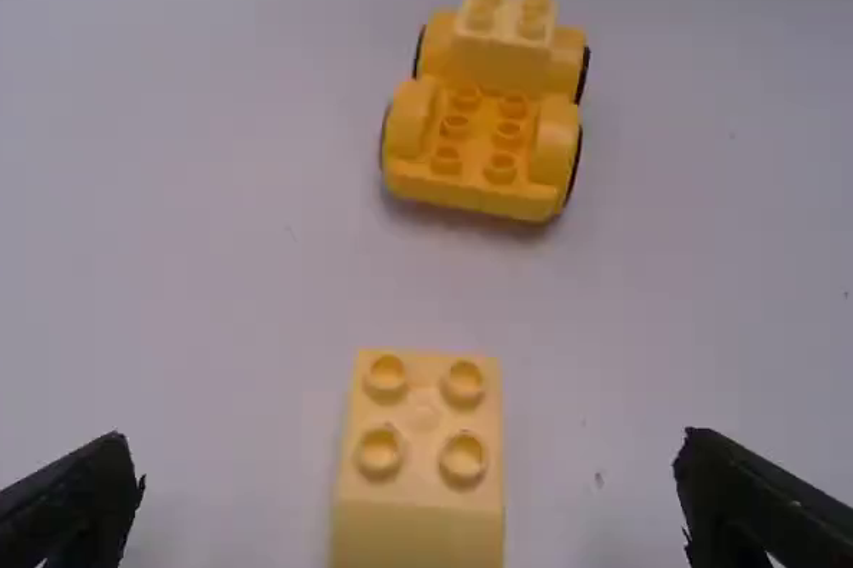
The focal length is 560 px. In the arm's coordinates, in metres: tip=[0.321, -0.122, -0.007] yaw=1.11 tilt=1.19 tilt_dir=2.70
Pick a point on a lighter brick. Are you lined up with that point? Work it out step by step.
Lighter brick: pixel (504, 33)
Spot straight below the gripper: (411, 488)
Error right in the picture: about 0.032 m
Error up in the picture: about 0.134 m
Picture right, in the arm's axes = (cos(yaw), sin(yaw)) = (cos(1.11), sin(1.11)) = (0.445, 0.896)
Picture up, in the arm's axes = (-sin(yaw), cos(yaw)) = (-0.896, 0.445)
Move = error right * picture right + error up * picture up = 0.032 * (0.445, 0.896) + 0.134 * (-0.896, 0.445) = (-0.106, 0.088) m
New position = tip + move = (0.321, -0.122) + (-0.106, 0.088) = (0.215, -0.034) m
Length of the move = sqrt((-0.106)^2 + 0.088^2) = 0.138 m
Lined up (within 0.02 m)? 0.138 >= 0.02, so no
